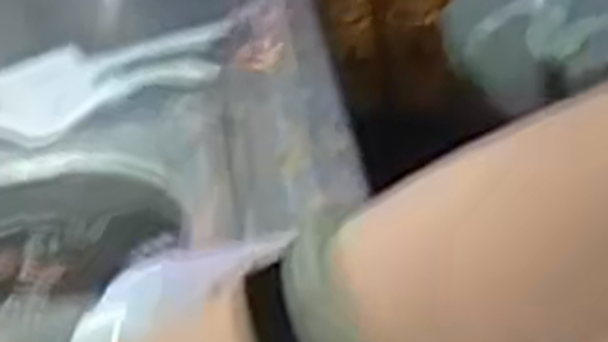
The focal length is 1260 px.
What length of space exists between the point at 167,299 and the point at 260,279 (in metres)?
0.251

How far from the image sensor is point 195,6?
4.088ft

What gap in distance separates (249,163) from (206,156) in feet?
0.131

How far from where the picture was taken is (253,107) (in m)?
0.802

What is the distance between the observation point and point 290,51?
918mm

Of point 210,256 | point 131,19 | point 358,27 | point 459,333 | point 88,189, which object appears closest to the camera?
point 459,333

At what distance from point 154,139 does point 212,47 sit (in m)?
0.129

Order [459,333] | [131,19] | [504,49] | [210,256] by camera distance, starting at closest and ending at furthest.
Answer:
[459,333] → [210,256] → [131,19] → [504,49]

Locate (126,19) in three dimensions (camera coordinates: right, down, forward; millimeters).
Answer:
(-181, -154, 1283)

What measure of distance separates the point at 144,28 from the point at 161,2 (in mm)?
41

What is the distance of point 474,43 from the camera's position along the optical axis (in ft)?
4.860

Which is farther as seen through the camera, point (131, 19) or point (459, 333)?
point (131, 19)

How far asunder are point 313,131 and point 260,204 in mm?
62

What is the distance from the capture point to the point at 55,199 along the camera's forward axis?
811 millimetres

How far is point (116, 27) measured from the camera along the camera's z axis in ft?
4.253

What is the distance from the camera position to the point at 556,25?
138.7cm

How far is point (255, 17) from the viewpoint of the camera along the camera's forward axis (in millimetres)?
968

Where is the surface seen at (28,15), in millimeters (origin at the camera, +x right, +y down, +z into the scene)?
(-285, -161, 1308)

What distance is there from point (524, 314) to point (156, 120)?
0.523 metres

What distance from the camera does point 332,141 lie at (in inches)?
30.18

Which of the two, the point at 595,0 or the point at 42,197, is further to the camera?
the point at 595,0

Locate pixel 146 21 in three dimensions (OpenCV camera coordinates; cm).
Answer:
(-15.9, -15.1, 127.8)
